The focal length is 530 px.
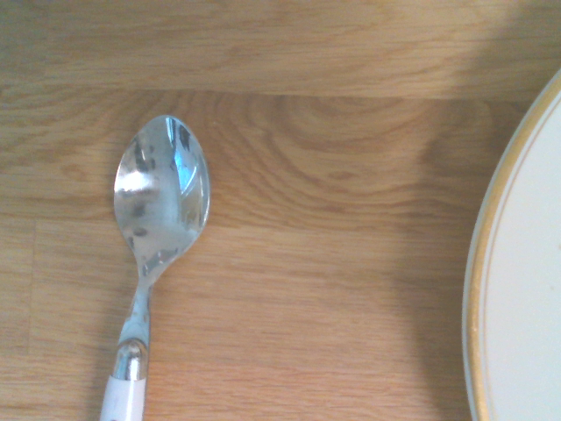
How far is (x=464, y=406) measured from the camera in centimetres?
20.0

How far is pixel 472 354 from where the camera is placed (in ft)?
0.601

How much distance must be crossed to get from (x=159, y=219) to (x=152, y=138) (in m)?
0.030

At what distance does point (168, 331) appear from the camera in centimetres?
20.2

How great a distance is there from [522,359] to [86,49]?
197mm

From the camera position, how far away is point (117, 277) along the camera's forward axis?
0.667 feet

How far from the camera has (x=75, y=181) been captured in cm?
20.5

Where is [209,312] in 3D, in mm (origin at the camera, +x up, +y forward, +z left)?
(-41, 202, 27)

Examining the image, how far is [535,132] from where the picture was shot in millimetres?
183

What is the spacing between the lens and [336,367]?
201 millimetres

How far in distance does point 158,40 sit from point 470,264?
14.2 cm

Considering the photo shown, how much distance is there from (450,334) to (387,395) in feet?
0.107

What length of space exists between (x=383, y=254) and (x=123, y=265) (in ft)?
0.325

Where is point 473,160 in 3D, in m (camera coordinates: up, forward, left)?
(0.017, 0.203, -0.073)

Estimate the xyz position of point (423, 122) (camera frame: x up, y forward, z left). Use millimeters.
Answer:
(32, 204, -54)

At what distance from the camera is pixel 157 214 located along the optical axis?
0.622ft

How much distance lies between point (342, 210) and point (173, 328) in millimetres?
78

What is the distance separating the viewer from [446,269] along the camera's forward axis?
20.2 cm
